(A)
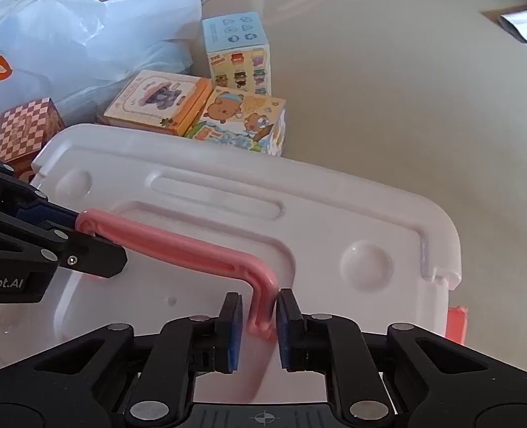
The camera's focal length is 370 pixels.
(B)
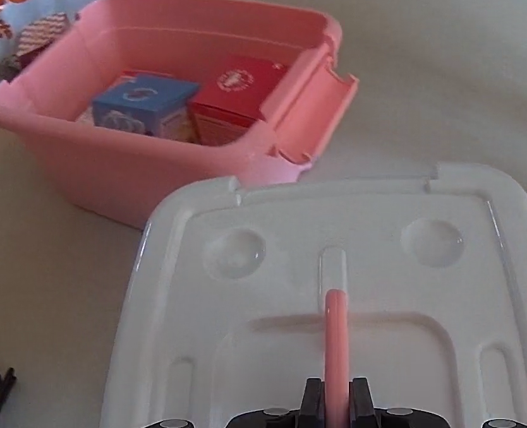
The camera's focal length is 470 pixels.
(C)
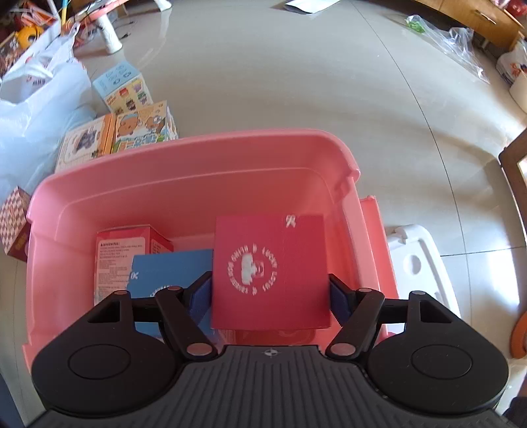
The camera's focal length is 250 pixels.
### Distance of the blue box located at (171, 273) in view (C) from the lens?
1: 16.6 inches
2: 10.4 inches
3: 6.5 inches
3

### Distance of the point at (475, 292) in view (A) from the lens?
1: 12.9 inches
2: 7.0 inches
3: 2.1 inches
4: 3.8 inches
1

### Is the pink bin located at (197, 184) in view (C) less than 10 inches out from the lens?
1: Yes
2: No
1

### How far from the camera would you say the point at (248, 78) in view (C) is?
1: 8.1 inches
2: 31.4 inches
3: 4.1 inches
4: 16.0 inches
4

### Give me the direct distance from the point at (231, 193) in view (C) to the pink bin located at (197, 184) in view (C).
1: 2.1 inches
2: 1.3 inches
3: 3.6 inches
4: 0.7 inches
2

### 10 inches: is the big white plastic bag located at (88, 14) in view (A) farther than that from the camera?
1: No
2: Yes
2

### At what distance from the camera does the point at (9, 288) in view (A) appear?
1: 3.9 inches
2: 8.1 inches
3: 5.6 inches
1

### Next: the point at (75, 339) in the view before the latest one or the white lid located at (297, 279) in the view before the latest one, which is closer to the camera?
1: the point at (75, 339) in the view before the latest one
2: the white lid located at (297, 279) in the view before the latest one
2

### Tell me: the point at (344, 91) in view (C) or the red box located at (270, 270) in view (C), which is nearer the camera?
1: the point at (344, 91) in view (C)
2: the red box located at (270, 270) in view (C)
2

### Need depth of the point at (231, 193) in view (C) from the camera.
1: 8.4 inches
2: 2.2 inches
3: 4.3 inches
1

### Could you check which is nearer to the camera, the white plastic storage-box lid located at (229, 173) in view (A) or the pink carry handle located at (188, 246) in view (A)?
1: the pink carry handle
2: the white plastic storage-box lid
1

